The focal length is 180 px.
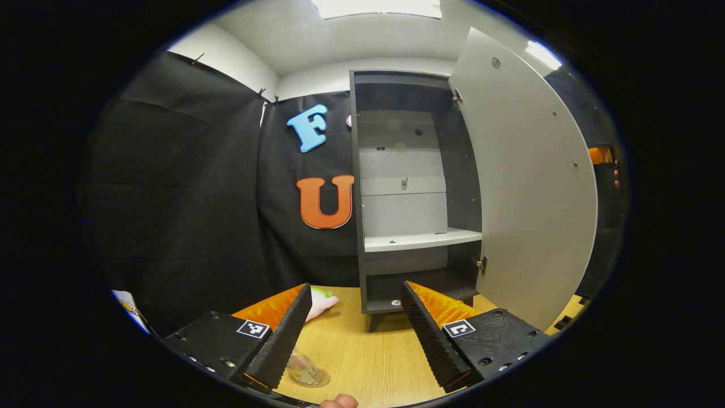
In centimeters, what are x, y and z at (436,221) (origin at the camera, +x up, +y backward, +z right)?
(-7.2, -67.3, 29.8)

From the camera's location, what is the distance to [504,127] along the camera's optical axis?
271 millimetres

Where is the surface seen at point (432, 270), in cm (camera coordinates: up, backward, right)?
(-28.4, -62.2, 27.5)

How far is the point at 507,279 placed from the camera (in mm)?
279

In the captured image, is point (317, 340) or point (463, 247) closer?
point (317, 340)

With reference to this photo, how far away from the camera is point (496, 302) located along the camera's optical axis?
0.952 ft

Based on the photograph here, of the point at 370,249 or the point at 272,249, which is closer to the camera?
the point at 370,249

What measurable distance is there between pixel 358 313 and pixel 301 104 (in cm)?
130.0

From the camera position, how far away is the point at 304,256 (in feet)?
2.831

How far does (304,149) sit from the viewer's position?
36.93 inches

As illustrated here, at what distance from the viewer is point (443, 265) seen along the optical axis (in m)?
0.642

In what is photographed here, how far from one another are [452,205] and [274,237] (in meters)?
0.877

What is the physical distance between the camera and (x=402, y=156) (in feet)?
2.249

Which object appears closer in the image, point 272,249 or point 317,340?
point 317,340

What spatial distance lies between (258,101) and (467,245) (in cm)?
134.4

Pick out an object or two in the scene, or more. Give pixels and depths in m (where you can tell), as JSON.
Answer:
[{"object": "small clear bottle", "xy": [302, 369]}, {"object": "dark grey cabinet", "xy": [358, 186], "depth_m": 0.412}]

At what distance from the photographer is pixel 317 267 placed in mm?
858

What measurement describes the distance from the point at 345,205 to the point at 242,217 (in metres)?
0.526
